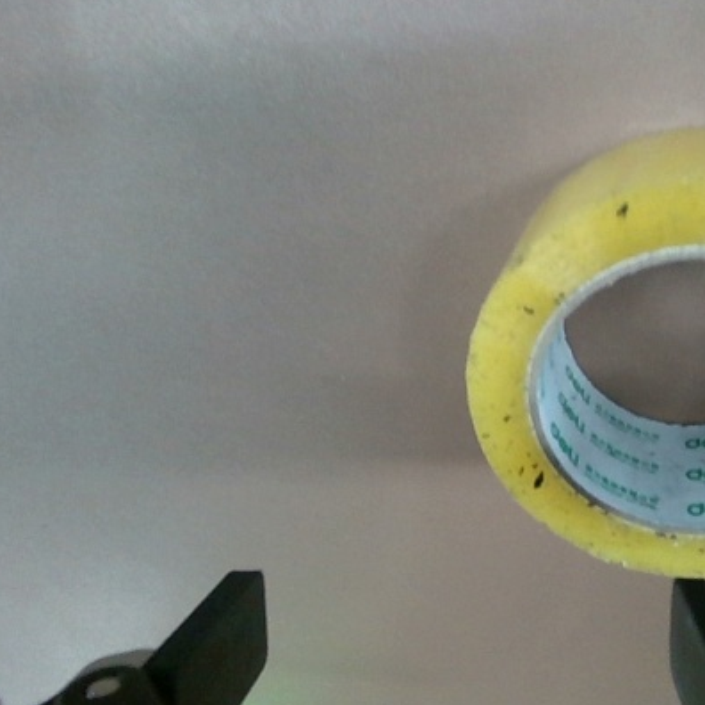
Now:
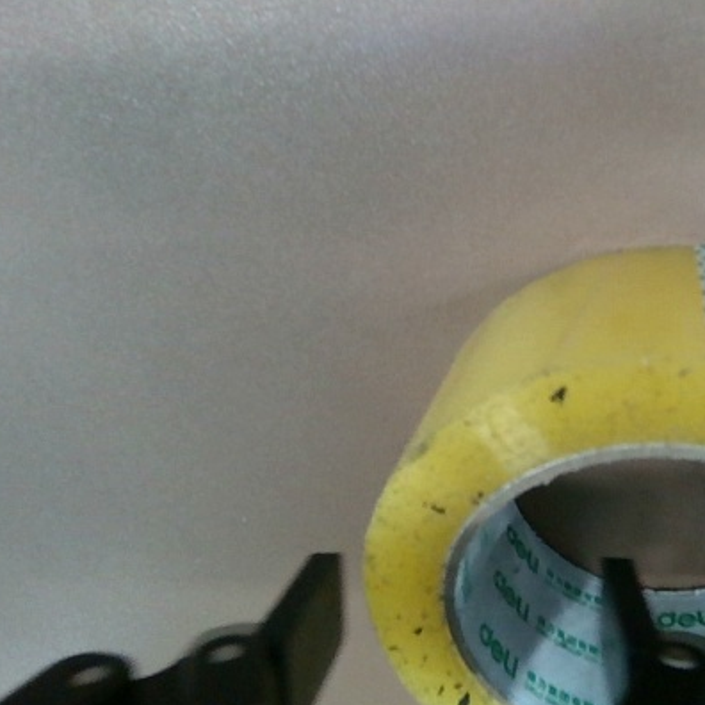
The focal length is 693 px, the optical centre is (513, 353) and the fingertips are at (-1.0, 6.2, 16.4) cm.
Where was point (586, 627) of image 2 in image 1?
[628, 446]
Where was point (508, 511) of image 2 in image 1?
[566, 351]
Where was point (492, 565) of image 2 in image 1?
[556, 385]
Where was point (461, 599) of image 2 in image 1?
[539, 395]
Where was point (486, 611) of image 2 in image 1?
[555, 415]
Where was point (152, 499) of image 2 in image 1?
[266, 365]
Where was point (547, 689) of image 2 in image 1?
[601, 479]
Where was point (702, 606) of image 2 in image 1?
out of view
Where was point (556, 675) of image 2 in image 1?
[607, 471]
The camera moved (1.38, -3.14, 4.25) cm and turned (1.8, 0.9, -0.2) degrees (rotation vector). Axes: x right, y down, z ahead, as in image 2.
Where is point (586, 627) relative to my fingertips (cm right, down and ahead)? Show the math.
In image 1: (628, 446)
Lens distortion: small
With the camera's turn undone = (628, 446) rotated by (-1.8, -0.9, 0.2) degrees = (617, 468)
Parallax in y = 468 - 627 = -159 px
Pixels from centre = 468 - 353 = 115 px
Depth = (focal length * move down - pixels from centre * move ahead) / parallax = (693 * (-3.14) - 115 * 4.25) / (-159) = (-2176.02 - 488.75) / (-159) = -2664.77 / (-159) = 16.8 cm
Right of the camera = (x - centre x) * depth / focal length = (586 - 513) * 16.8 / 693 = 1.8 cm
Down from the camera = (y - centre y) * depth / focal length = (627 - 353) * 16.8 / 693 = 6.6 cm
From the fingertips = (right, down, depth) - fingertips = (1.8, 6.6, 16.8) - (-1.0, 6.2, 16.4) = (2.8, 0.4, 0.4) cm
Is that point where the fingertips would close? maybe
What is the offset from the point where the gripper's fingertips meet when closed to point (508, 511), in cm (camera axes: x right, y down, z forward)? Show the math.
In image 1: (566, 351)
Lens distortion: small
With the camera's turn undone = (566, 351) rotated by (-1.8, -0.9, 0.2) degrees = (555, 373)
Parallax in y = 373 - 511 = -138 px
Pixels from centre = 373 - 353 = 20 px
Depth = (focal length * move down - pixels from centre * move ahead) / parallax = (693 * (-3.14) - 20 * 4.25) / (-138) = (-2176.02 - 85) / (-138) = -2261.02 / (-138) = 16.4 cm
Right of the camera = (x - centre x) * depth / focal length = (508 - 513) * 16.4 / 693 = -0.1 cm
Down from the camera = (y - centre y) * depth / focal length = (511 - 353) * 16.4 / 693 = 3.7 cm
From the fingertips = (right, down, depth) - fingertips = (-0.1, 3.7, 16.4) - (-1.0, 6.2, 16.4) = (0.9, -2.5, 0.0) cm
Is that point where the fingertips would close? no
